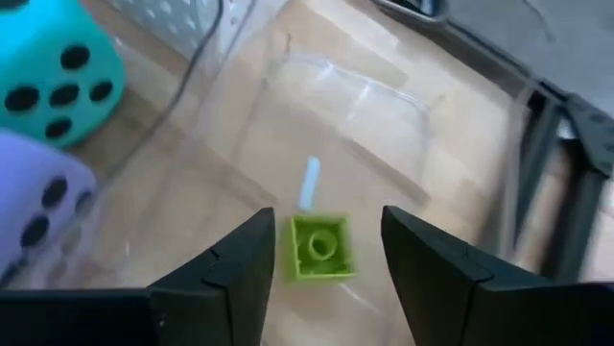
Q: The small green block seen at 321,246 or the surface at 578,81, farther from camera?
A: The surface at 578,81.
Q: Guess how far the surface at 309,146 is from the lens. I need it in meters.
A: About 0.244m.
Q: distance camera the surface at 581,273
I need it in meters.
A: About 0.236m.
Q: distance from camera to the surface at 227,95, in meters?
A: About 0.244m.
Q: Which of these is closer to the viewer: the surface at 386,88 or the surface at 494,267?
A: The surface at 494,267.
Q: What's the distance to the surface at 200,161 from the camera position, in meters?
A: About 0.225m.
